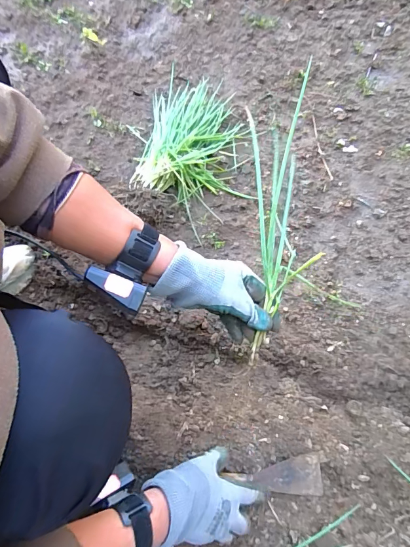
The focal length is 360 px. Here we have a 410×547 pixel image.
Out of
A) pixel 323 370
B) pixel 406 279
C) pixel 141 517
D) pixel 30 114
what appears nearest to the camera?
pixel 30 114

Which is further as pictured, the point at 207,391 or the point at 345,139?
the point at 345,139

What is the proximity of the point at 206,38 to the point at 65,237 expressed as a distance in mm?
887

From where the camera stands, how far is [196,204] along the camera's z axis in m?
0.788

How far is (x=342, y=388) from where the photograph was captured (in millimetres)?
620

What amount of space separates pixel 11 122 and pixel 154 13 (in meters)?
0.996

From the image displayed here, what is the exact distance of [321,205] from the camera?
795 millimetres

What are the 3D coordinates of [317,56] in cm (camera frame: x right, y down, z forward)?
(29.9, -57.8, 97.2)

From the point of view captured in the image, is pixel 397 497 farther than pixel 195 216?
No

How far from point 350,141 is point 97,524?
0.877 m

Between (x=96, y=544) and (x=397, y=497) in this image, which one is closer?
(x=96, y=544)

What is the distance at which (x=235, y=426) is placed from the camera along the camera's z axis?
595mm

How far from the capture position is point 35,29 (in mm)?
1070

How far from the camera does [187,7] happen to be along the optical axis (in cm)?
107.5

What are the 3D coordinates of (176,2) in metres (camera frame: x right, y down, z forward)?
(-0.085, -0.804, 1.083)

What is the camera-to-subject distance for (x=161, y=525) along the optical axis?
407 millimetres

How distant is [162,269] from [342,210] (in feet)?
1.726

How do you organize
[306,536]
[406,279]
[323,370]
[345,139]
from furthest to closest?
[345,139], [406,279], [323,370], [306,536]

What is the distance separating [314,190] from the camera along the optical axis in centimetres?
81.2

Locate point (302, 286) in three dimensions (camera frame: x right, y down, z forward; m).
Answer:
(0.191, 0.025, 0.718)

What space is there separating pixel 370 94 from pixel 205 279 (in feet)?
2.559

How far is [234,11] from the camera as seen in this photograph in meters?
1.072

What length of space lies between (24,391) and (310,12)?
123.8 cm
